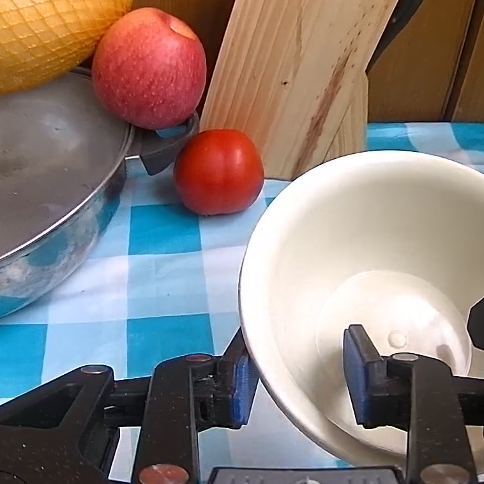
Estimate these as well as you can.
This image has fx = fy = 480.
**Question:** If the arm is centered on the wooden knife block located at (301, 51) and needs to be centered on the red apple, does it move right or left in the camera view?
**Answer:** left

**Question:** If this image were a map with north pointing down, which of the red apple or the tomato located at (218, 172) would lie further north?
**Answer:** the tomato

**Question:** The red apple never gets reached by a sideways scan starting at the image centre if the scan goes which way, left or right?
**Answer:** right

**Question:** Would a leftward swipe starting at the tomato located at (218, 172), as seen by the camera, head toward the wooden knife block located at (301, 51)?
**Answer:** no

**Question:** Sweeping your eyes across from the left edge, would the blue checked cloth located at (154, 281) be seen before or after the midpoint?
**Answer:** before

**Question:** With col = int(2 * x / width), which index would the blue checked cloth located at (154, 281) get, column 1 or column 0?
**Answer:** column 0

